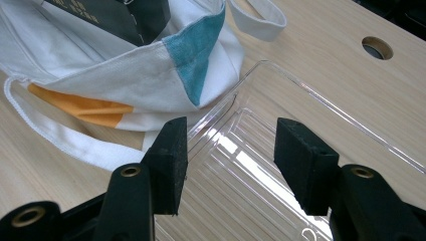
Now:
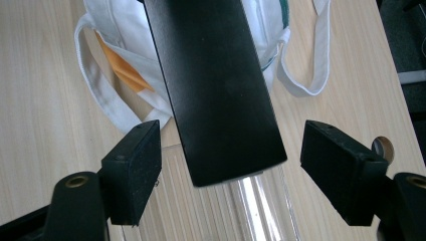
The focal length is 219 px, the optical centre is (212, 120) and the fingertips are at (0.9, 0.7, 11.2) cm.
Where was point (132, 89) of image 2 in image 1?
[108, 127]
